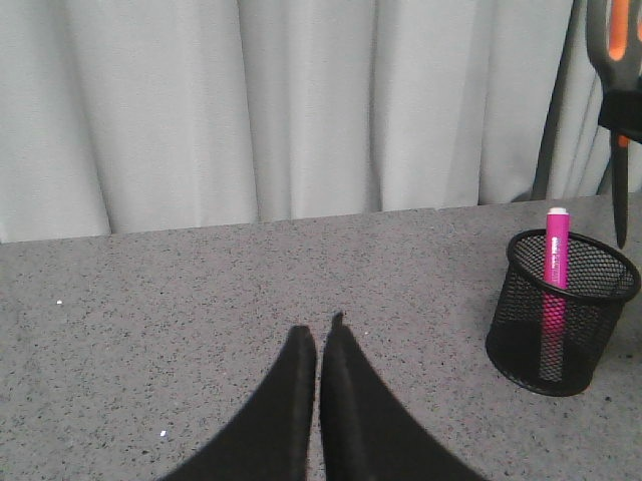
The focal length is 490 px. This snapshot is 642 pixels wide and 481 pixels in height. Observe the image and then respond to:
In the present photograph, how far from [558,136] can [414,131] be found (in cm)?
21.2

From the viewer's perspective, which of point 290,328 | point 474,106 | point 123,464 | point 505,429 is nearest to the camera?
point 123,464

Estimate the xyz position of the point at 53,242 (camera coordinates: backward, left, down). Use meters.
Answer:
(-0.510, 0.274, 0.022)

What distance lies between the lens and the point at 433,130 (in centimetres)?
55.7

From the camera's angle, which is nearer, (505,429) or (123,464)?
(123,464)

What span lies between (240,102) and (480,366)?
32.4 centimetres

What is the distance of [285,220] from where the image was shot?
0.570m

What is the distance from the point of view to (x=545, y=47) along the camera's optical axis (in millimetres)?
574

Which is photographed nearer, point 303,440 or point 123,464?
point 303,440

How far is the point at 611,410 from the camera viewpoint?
36.2 cm

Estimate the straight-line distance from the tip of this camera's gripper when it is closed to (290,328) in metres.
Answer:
0.309

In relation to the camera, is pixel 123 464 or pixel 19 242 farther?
pixel 19 242

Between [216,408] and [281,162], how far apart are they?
0.291 metres

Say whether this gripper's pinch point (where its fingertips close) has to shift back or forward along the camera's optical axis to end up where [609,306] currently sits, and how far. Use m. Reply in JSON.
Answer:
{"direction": "forward", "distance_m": 0.205}

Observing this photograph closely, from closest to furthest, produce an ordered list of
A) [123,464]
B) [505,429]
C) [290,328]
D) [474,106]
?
[123,464], [505,429], [290,328], [474,106]

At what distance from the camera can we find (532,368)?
14.46 inches

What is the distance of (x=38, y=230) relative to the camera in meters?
0.509

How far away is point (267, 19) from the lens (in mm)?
477

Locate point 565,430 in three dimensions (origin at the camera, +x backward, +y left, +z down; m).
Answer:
(-0.345, -0.168, 0.145)

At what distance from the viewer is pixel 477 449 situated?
33.0 cm

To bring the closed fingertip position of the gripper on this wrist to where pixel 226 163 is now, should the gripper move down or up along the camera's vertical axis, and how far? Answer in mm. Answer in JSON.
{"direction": "up", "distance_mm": 92}

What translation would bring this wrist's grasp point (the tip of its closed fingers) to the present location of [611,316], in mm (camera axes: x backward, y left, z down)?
(-212, -191, 30)

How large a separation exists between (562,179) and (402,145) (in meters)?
0.244

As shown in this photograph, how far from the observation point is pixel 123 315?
0.422 meters

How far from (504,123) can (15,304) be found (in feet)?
1.836

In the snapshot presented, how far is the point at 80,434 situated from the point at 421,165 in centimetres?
42.7

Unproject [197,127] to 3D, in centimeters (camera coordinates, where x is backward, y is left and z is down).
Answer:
(-47.7, 12.0, -8.9)
